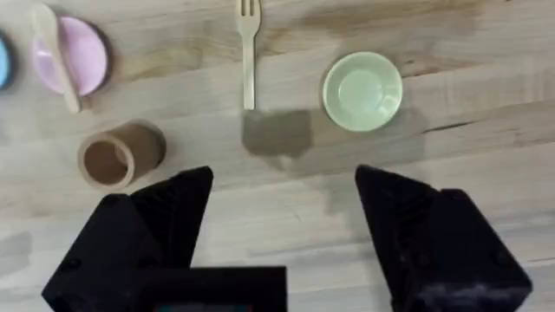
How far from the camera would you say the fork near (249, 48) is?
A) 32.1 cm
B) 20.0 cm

A

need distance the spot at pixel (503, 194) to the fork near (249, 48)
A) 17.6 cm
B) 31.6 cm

B

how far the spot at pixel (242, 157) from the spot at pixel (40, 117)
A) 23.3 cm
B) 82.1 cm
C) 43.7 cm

A

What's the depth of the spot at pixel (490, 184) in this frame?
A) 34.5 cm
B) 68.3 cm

A

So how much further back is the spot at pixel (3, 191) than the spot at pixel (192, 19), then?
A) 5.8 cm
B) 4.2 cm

A

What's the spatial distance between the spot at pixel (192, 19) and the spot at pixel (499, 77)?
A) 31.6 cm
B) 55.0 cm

A

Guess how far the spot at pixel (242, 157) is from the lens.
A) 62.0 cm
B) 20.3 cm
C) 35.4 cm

C

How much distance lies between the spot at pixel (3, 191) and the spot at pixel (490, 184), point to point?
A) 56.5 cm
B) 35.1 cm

A

